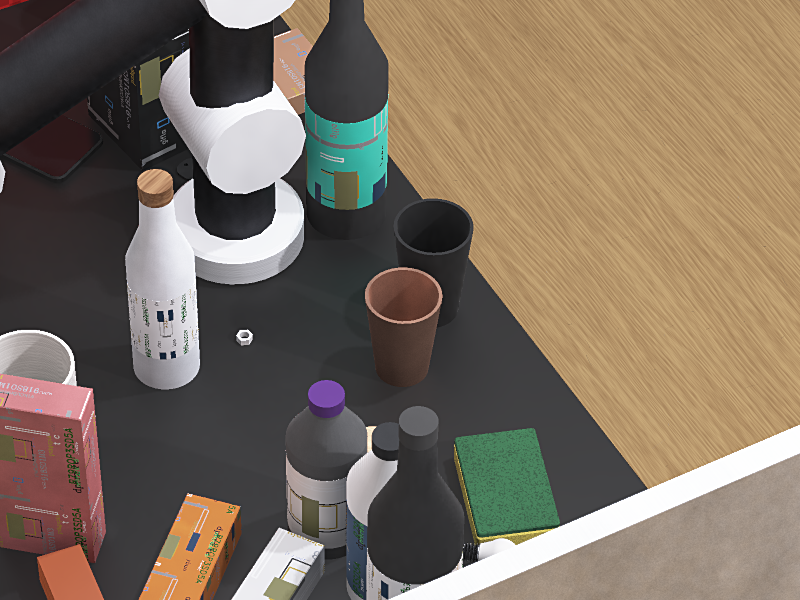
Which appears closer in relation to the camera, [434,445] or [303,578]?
[434,445]

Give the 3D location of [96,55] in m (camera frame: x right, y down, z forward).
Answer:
(-0.261, -0.210, 2.545)

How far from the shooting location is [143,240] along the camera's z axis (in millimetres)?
2536

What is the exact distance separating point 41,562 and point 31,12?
0.736 m

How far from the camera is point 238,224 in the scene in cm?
271.7

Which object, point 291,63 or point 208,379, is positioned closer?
point 208,379

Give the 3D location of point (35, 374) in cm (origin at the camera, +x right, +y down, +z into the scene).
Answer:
(-32.3, 6.6, 261.9)

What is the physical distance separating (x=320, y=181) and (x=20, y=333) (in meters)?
0.333

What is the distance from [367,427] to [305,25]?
74.11 inches

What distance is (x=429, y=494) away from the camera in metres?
2.270

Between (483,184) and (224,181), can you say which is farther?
(483,184)

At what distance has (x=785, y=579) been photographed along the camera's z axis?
2.034 meters

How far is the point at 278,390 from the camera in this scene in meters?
2.652

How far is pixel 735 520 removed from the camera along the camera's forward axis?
194.8 centimetres

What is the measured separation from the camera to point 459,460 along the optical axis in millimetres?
2565

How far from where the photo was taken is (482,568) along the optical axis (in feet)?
6.107

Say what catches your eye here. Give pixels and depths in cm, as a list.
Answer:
- sponge [505,486]: 254.4 cm

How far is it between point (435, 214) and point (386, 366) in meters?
0.149
